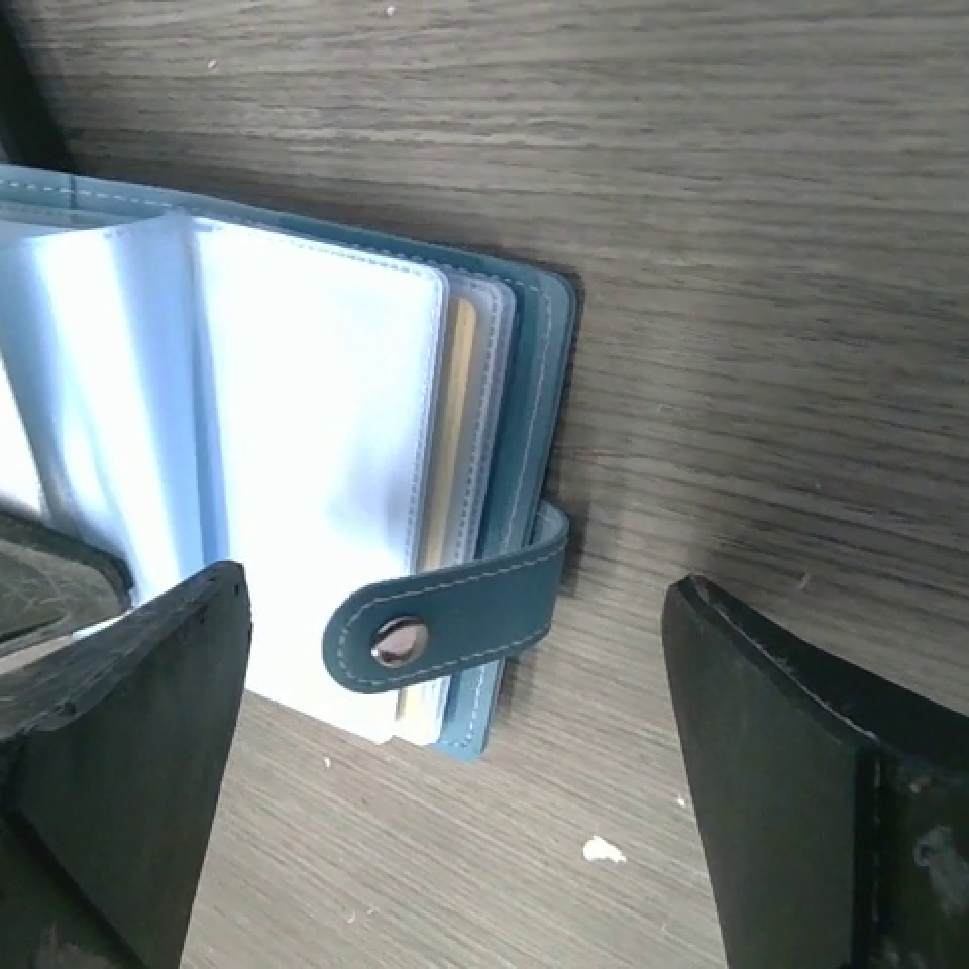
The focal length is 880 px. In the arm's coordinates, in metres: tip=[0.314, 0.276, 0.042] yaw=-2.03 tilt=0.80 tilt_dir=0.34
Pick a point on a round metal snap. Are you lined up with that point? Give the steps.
Round metal snap: pixel (400, 640)
Where the gripper would land if lowered straight down: (455, 585)
Error right in the picture ≈ 0.001 m
Error up in the picture ≈ -0.003 m
Picture right, in the arm's axes = (cos(yaw), sin(yaw)) = (cos(-2.03), sin(-2.03)) = (-0.443, -0.896)
Picture up, in the arm's axes = (-sin(yaw), cos(yaw)) = (0.896, -0.443)
Move = error right * picture right + error up * picture up = 0.001 * (-0.443, -0.896) + (-0.003) * (0.896, -0.443) = (-0.003, 0.000) m
New position = tip + move = (0.314, 0.276) + (-0.003, 0.000) = (0.311, 0.276) m
Length of the move = sqrt((-0.003)^2 + 0.000^2) = 0.003 m
Lined up (within 0.02 m)? 0.003 < 0.02, so yes
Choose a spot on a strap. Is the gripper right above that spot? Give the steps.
Strap: pixel (471, 606)
Where the gripper would land if lowered straight down: (455, 585)
Error right in the picture ≈ 0.007 m
Error up in the picture ≈ 0.000 m
Picture right, in the arm's axes = (cos(yaw), sin(yaw)) = (cos(-2.03), sin(-2.03)) = (-0.443, -0.896)
Picture up, in the arm's axes = (-sin(yaw), cos(yaw)) = (0.896, -0.443)
Move = error right * picture right + error up * picture up = 0.007 * (-0.443, -0.896) + 0.000 * (0.896, -0.443) = (-0.003, -0.006) m
New position = tip + move = (0.314, 0.276) + (-0.003, -0.006) = (0.311, 0.270) m
Length of the move = sqrt((-0.003)^2 + (-0.006)^2) = 0.007 m
Lined up (within 0.02 m)? 0.007 < 0.02, so yes
